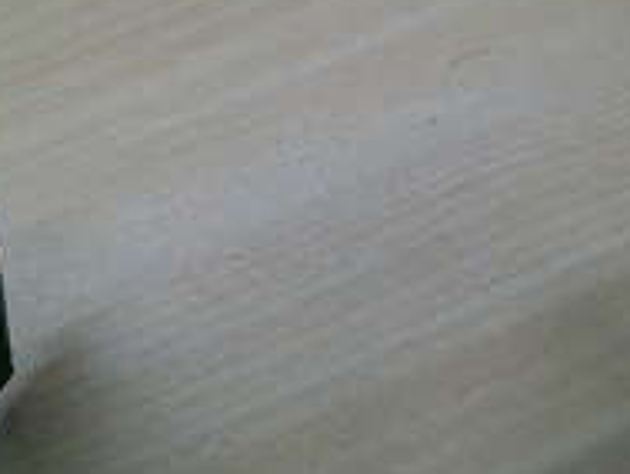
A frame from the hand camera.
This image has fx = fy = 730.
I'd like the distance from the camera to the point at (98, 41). approx. 127 millimeters
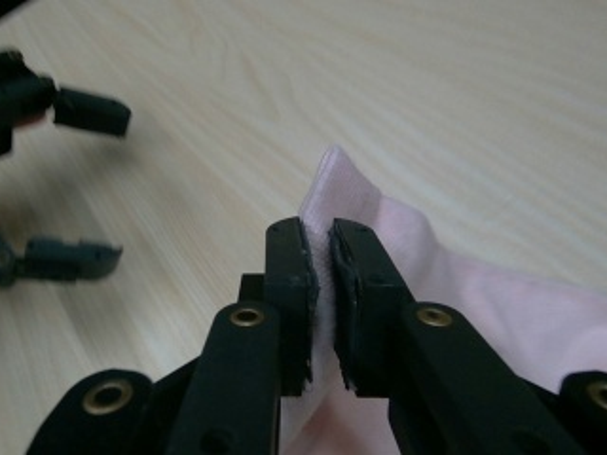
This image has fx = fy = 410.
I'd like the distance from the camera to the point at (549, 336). approx. 170 millimeters
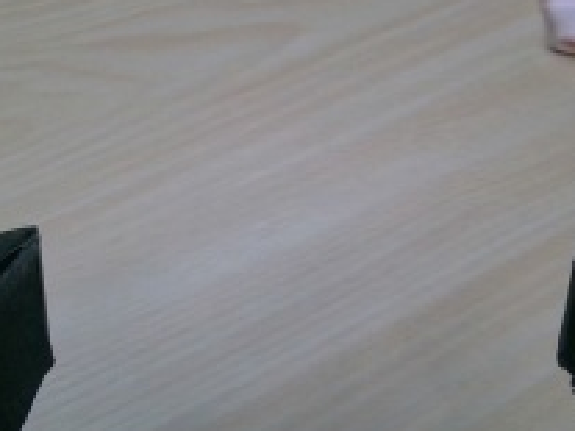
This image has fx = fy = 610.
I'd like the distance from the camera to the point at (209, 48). approx. 197 millimeters
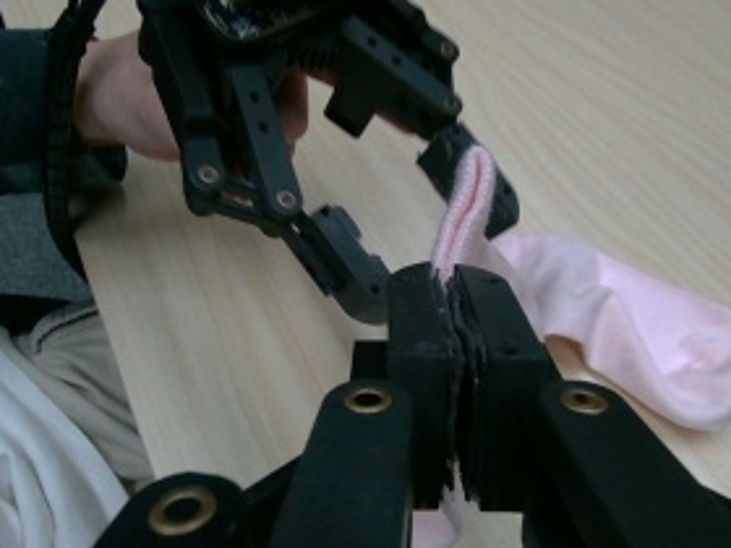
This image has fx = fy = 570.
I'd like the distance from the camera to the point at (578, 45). approx. 399 millimeters
